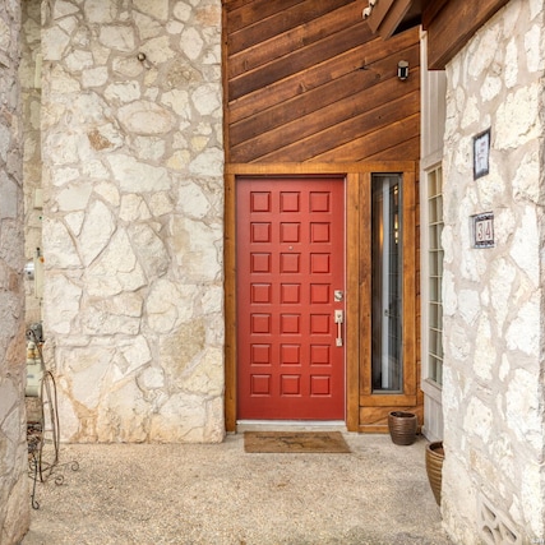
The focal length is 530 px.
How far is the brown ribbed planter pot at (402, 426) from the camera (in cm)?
396.5
